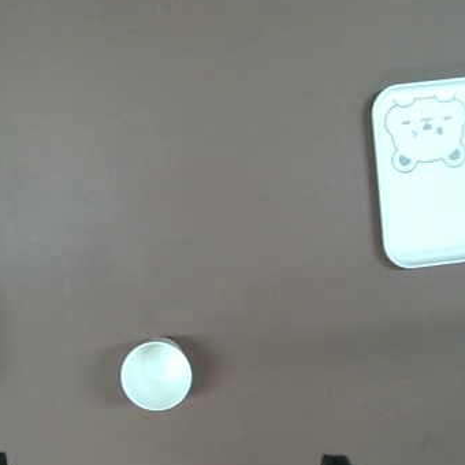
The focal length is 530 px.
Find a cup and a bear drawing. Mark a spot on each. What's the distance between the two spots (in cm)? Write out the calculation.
Cup: at (155, 372), depth ≈ 58.3 cm
Bear drawing: at (426, 127), depth ≈ 64.2 cm
Offset in the image plane ≈ 43.4 cm
Depth offset = 64.2 - 58.3 = 5.9 cm
Total distance = sqrt(offset in the image plane^2 + depth offset^2) = sqrt(43.4^2 + 5.9^2) = 43.8 cm
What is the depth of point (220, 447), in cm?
67.4
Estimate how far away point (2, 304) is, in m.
0.655
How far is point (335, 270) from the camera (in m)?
0.658
